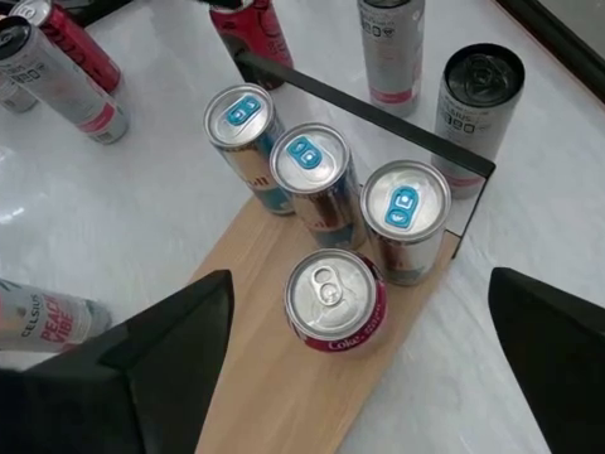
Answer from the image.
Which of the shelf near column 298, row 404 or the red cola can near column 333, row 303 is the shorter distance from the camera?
The red cola can.
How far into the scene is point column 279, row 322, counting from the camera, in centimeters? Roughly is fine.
37 centimeters.
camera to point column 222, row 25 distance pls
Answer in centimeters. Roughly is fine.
42 centimeters.
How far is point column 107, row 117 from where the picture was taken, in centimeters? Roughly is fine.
51 centimeters.
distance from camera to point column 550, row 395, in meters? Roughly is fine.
0.08 meters.
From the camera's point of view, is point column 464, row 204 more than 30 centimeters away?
Yes.
